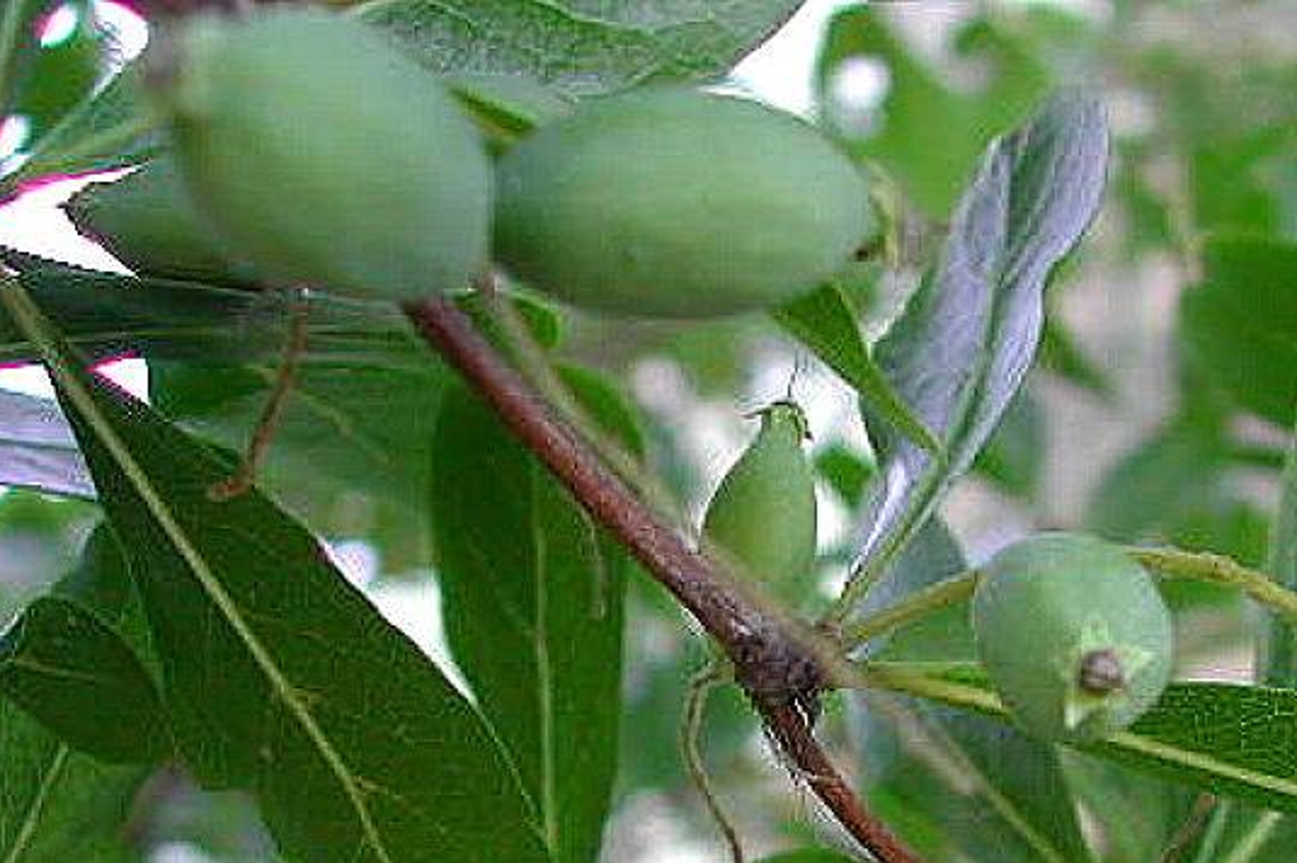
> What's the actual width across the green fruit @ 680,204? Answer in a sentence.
The real width of the green fruit @ 680,204 is roughly 0.010 metres.
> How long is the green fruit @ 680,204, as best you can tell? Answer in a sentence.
The maximum extent of the green fruit @ 680,204 is roughly 0.016 metres.
